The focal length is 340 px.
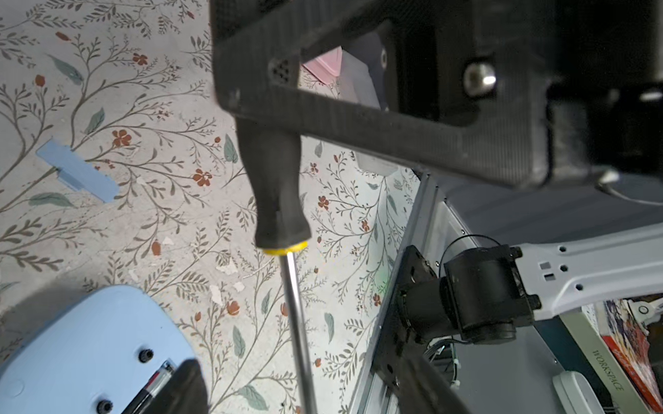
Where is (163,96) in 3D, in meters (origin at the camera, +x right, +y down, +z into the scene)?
(-0.163, -0.100, 0.310)

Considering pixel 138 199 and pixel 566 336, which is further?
pixel 566 336

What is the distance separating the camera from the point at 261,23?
0.076m

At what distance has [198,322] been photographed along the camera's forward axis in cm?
26.5

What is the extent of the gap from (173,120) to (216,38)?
0.873 feet

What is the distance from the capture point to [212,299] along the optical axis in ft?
0.918

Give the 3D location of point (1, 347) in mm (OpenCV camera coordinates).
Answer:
(-184, 73, 180)

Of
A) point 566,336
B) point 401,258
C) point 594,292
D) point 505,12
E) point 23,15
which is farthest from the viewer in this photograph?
point 566,336

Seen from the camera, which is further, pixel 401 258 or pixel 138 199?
pixel 401 258

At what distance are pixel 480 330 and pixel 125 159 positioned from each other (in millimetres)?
368

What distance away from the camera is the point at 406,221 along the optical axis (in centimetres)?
55.3

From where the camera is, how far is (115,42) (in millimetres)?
293

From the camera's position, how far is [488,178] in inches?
3.00

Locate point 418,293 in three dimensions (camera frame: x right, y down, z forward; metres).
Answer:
(0.102, 0.096, 0.435)

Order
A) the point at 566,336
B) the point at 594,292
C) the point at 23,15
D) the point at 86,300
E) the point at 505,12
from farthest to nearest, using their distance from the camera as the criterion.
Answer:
the point at 566,336 → the point at 594,292 → the point at 23,15 → the point at 86,300 → the point at 505,12

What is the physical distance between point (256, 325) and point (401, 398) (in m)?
0.224

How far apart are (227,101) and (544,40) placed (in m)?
0.067

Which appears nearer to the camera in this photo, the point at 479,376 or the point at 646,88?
the point at 646,88

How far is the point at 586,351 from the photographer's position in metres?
0.709

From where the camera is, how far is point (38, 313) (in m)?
0.195

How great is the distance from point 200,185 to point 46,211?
119 mm

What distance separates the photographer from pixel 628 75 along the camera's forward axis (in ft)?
0.217

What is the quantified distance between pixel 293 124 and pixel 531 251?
0.353 m
